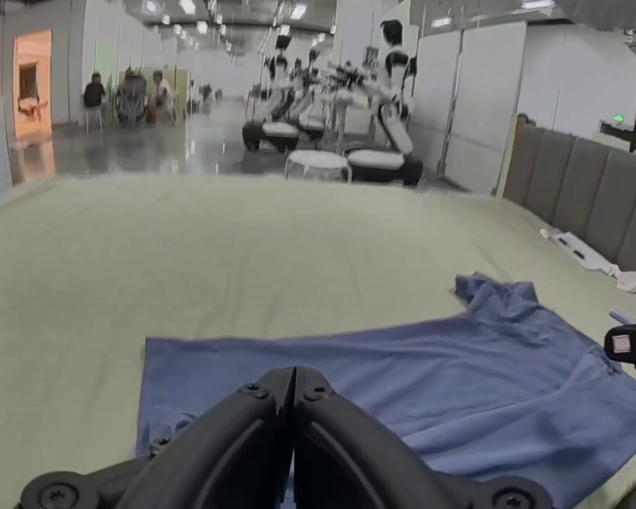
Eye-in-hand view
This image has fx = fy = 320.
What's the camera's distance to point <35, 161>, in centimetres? Approx. 321.4 cm.
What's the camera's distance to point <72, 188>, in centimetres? Approx. 79.0 cm.
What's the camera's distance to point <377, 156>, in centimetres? Approx. 261.9 cm.
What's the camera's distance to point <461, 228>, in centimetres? Approx. 84.7 cm.
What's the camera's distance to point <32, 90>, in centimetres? Approx. 447.5 cm.
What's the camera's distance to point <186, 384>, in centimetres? Approx. 30.2 cm.
